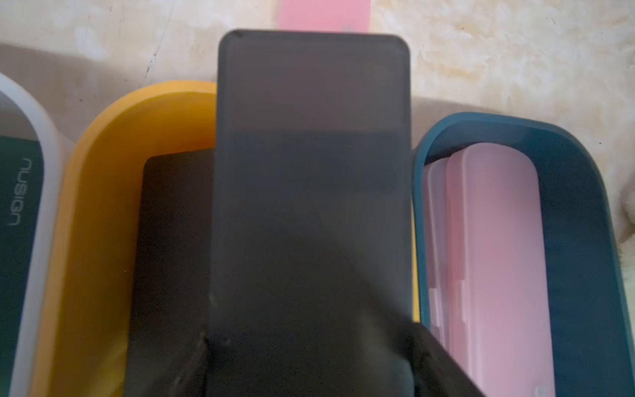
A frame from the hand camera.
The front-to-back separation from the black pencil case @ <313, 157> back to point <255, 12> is 4.6 in.
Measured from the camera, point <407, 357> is 3.4 in away.
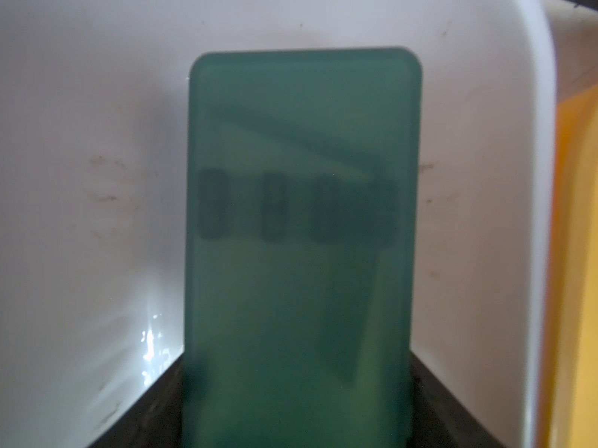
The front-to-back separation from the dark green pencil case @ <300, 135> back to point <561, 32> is 2.0 in.
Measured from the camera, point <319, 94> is 2.8 in away.
